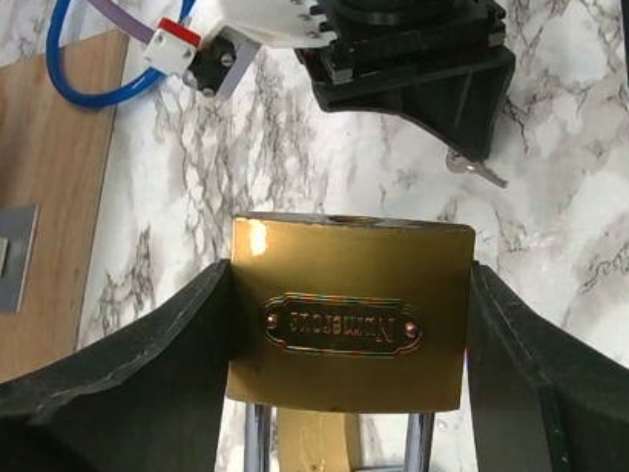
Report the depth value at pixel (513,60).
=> I'd estimate 11.4 inches.
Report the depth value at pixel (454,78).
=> I'd estimate 11.8 inches.
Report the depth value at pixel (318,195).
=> I'd estimate 16.9 inches.
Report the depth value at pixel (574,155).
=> I'd estimate 13.1 inches.
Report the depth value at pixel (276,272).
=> I'd estimate 5.5 inches.
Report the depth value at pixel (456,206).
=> I'd estimate 14.5 inches.
